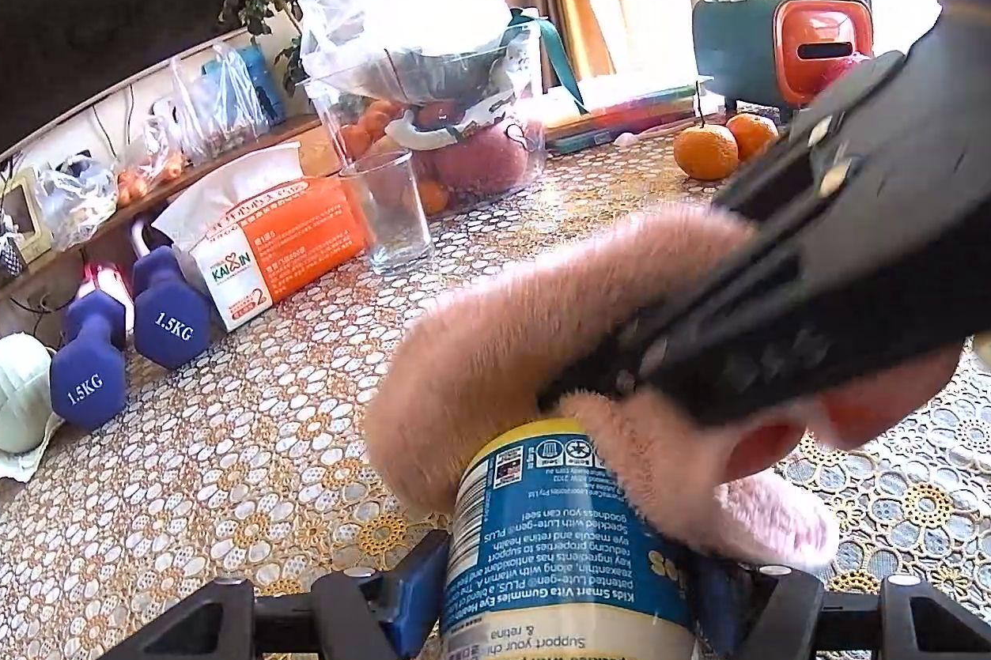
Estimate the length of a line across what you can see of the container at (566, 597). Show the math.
Actual size ~ 4.8 cm
Edge pixels: (448, 571), (678, 560)
Size in the image = sqrt((678 - 448)**2 + (571 - 560)**2) = 230 px
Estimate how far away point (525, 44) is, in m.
0.429
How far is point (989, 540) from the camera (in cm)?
16.1
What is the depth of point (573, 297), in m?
0.133
